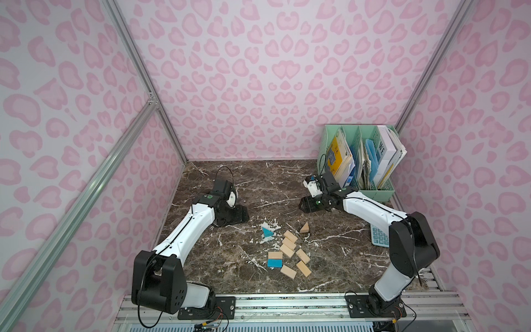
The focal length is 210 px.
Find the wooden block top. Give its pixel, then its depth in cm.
(288, 234), 92.2 cm
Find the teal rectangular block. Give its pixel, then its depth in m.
(270, 263), 0.844 m
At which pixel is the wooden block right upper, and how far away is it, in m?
(300, 252), 0.873 m
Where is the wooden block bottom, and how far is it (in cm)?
(287, 271), 82.8 cm
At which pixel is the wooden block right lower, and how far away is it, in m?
(306, 271), 0.824 m
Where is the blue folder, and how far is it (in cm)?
(371, 150), 92.2 cm
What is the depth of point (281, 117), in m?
1.07
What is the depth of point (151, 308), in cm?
43.1
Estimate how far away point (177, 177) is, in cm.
120.8
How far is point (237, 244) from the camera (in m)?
0.91
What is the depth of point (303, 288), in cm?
79.7
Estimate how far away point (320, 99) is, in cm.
99.3
